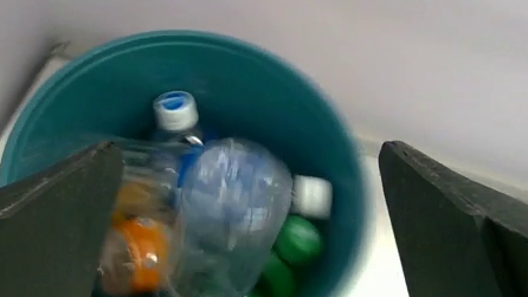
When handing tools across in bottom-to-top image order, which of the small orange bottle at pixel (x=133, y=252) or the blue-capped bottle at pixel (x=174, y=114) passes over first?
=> The small orange bottle.
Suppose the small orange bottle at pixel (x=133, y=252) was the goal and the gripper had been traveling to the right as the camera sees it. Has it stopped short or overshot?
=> Overshot.
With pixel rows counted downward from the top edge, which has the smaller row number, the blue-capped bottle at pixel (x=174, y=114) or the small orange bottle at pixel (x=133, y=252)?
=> The blue-capped bottle.
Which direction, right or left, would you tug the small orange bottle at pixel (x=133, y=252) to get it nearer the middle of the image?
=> Right.
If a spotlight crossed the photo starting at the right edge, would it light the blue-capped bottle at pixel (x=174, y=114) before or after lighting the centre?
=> After.
